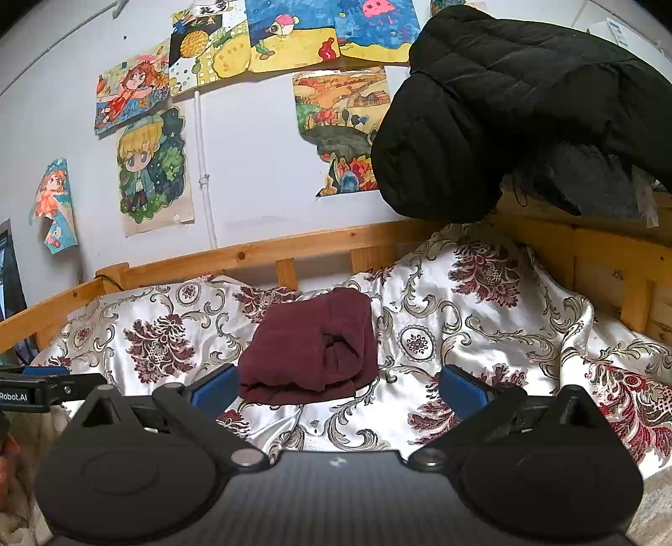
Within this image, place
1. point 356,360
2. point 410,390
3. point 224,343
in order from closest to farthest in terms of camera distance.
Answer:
point 410,390
point 356,360
point 224,343

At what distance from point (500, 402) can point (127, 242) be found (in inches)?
38.31

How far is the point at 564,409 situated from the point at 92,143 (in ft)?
3.905

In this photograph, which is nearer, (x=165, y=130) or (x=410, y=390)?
(x=410, y=390)

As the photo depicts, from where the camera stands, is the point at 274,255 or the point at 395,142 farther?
the point at 274,255

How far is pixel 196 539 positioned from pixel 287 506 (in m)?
0.017

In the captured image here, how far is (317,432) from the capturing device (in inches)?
14.04

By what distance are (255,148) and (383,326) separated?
0.564m

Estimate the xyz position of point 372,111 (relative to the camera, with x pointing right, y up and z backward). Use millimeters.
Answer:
(88, 508, -767)

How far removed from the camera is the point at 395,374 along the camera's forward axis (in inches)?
17.74

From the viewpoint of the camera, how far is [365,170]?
80.9 centimetres

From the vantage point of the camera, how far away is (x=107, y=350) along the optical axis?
473 mm

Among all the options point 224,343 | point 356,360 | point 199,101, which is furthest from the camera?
point 199,101

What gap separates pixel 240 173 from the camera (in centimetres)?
75.1

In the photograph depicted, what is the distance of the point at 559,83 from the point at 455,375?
40.7 cm

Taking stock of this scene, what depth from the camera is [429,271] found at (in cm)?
65.1

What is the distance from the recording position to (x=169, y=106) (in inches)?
27.02

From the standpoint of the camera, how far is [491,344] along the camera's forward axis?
454 millimetres

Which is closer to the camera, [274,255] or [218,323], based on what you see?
[218,323]

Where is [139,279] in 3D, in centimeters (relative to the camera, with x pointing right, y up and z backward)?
(-56.0, 3.4, -73.7)

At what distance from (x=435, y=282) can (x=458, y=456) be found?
587 mm

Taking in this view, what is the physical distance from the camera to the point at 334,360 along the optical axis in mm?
477

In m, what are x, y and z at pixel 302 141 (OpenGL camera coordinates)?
(-0.104, 0.402, -0.760)
